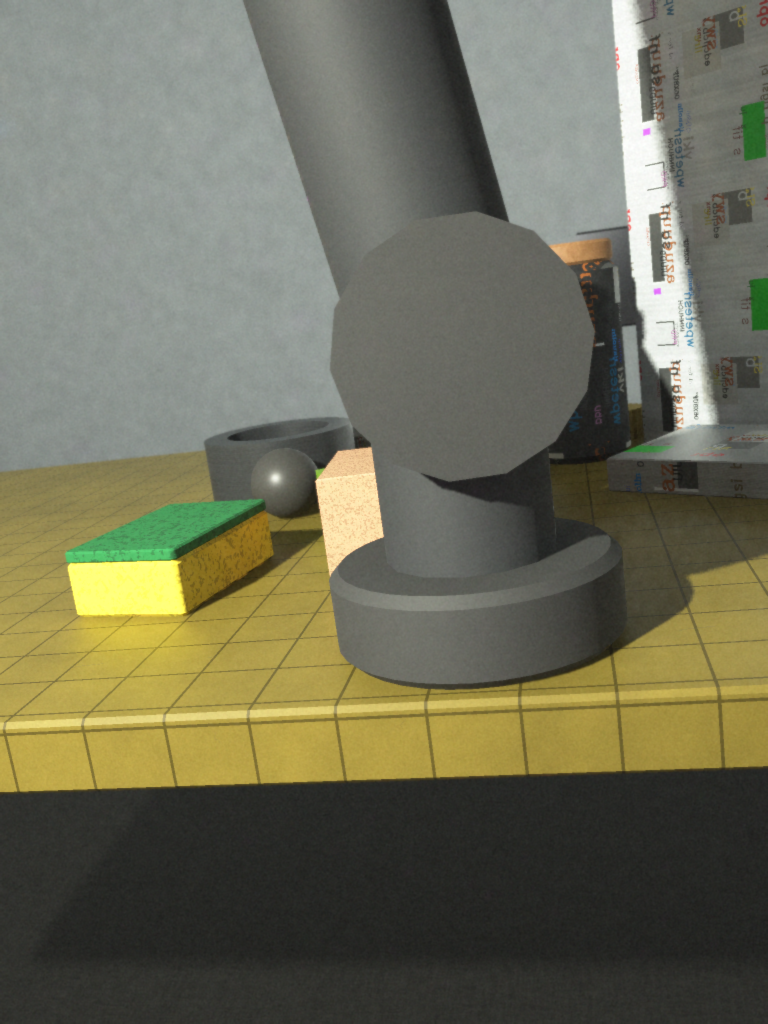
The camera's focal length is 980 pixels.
How far does the camera sit from the point at x=582, y=243 in mm? Format: JSON
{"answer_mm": 663}
Depth reading at the ball located at x=285, y=482 in mm? Format: JSON
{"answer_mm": 627}
Who's farther from the camera here, the sponge located at x=169, y=559 or the point at x=418, y=170? Format: JSON
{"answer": "sponge located at x=169, y=559"}
How far off is the point at x=325, y=186 from whoever took this picture in mm? Format: JSON
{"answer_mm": 336}
